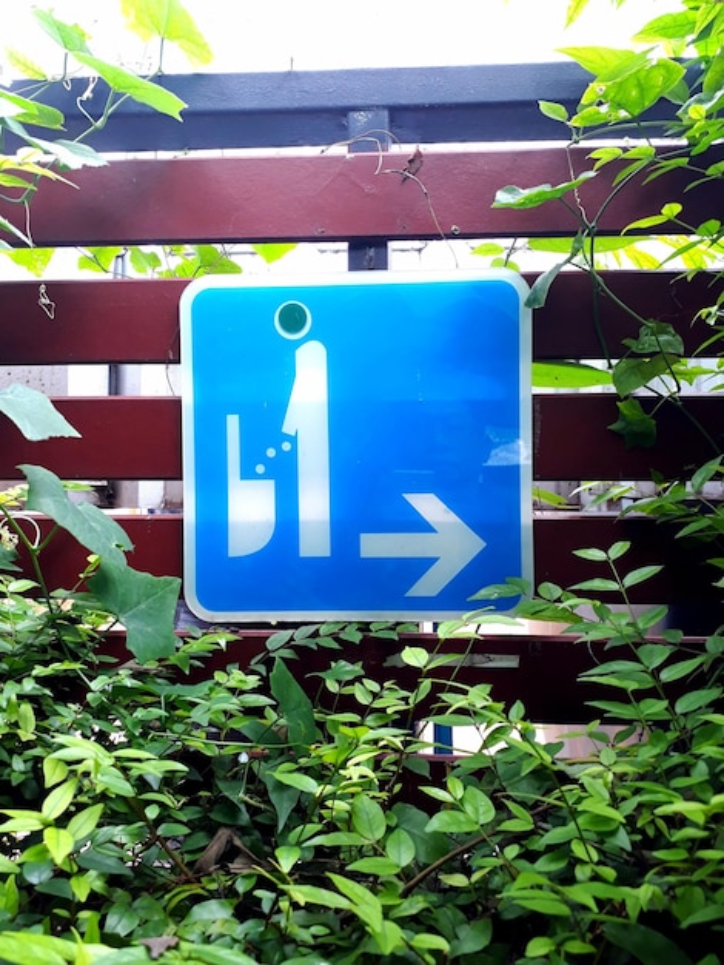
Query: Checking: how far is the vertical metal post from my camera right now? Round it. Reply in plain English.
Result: That's 1.3m.
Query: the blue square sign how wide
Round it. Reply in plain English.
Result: The blue square sign: about 0.5m.
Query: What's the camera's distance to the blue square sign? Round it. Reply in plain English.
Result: It's 1.2m away.
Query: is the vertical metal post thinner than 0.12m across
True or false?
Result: true
